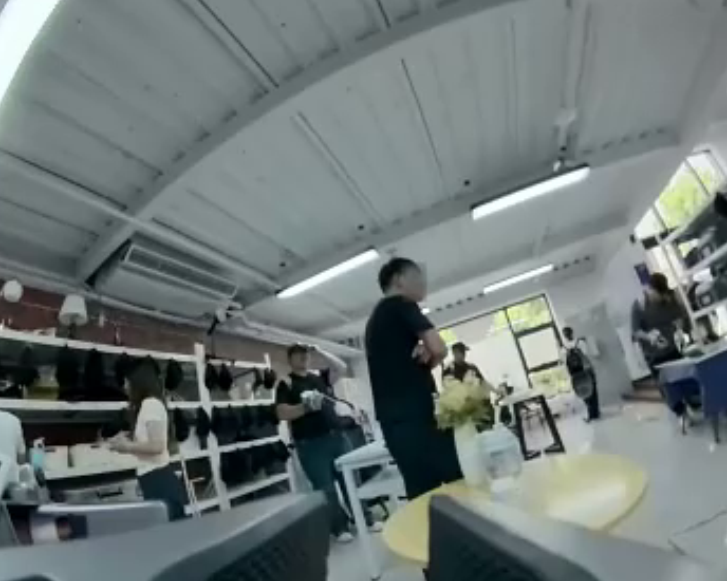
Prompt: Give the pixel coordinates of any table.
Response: <552, 491>

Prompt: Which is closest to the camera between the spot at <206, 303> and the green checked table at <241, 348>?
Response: no green checked table in this image

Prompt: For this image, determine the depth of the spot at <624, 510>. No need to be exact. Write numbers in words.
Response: thirty-four centimetres

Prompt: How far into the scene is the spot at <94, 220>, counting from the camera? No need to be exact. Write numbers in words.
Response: two hundred twenty-eight centimetres

